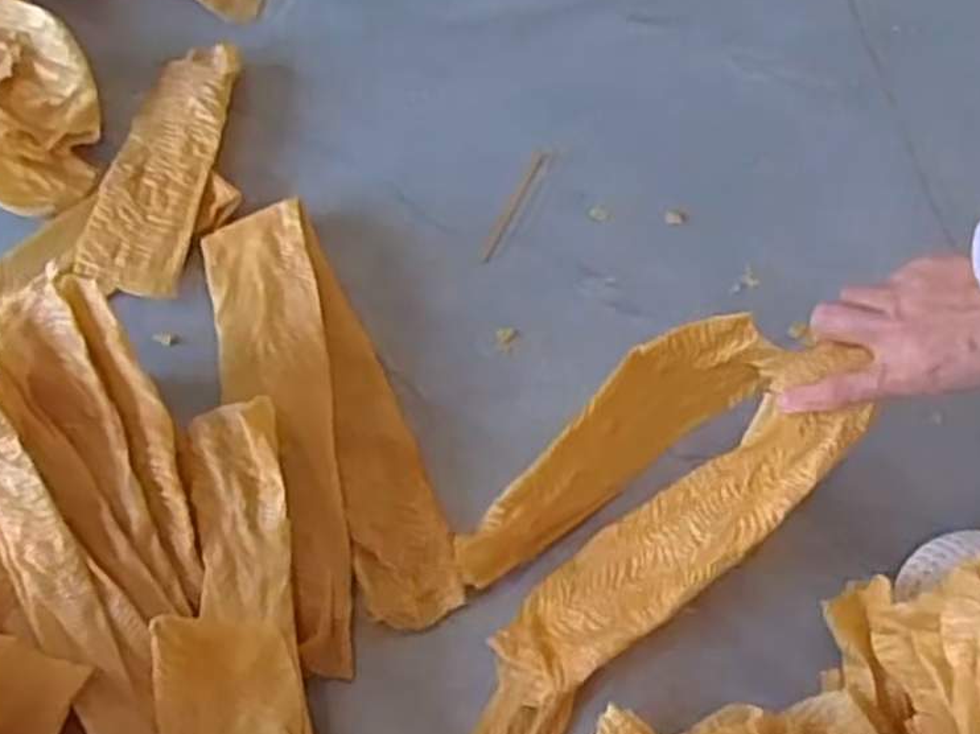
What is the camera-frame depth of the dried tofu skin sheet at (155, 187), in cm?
77.3
